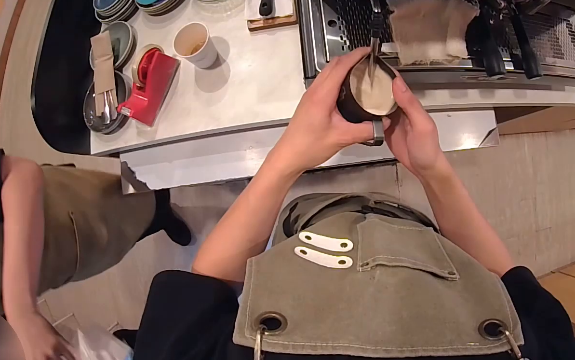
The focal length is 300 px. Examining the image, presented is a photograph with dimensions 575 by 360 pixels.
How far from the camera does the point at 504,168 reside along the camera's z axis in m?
1.369

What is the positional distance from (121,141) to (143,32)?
0.283 m

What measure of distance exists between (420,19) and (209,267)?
1.695 feet

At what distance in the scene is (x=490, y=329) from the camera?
0.604 feet

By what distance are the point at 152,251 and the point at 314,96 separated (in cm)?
152.4

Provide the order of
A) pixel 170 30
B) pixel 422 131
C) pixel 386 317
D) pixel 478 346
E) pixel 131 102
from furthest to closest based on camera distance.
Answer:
pixel 170 30
pixel 131 102
pixel 422 131
pixel 386 317
pixel 478 346

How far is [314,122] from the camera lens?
1.044 feet

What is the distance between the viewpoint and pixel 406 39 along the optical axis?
1.399 feet

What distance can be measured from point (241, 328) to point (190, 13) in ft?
2.254

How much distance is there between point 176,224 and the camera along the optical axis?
157.9 cm

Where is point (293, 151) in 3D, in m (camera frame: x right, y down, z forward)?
(0.007, -0.031, 0.333)

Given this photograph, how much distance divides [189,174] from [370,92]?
497mm

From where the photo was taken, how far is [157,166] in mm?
698

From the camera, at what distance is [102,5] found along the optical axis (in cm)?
56.5

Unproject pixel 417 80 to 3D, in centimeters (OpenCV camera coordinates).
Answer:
(26.1, -20.7, 54.2)

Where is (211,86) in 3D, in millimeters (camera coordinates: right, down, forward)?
(-170, -199, 607)

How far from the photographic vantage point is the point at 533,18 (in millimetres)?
401

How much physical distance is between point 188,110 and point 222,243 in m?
0.352

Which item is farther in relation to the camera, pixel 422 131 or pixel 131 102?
pixel 131 102

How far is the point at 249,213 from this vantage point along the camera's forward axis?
1.188 ft

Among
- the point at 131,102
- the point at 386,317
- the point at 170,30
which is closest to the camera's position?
the point at 386,317
